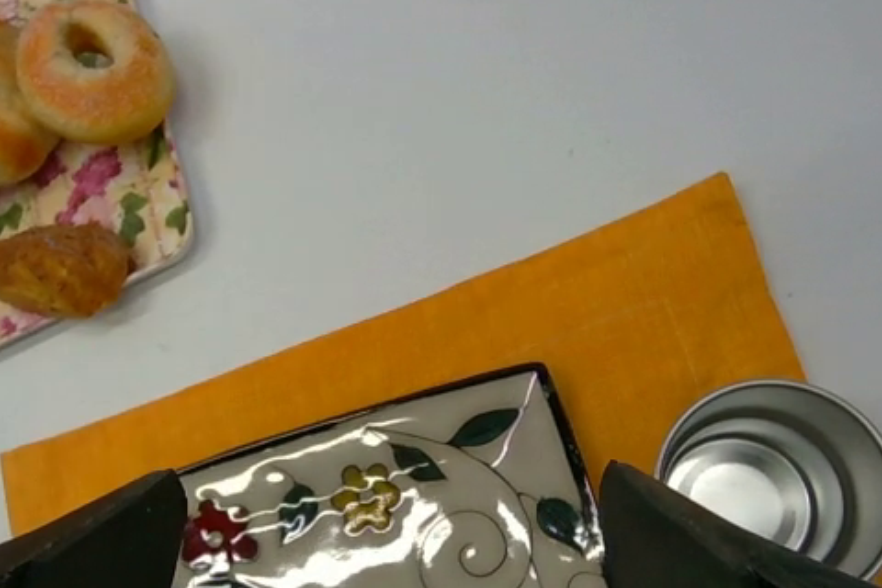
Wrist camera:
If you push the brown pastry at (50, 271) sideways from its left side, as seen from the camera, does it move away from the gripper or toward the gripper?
toward the gripper

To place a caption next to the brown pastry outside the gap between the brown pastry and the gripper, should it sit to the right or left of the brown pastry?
left

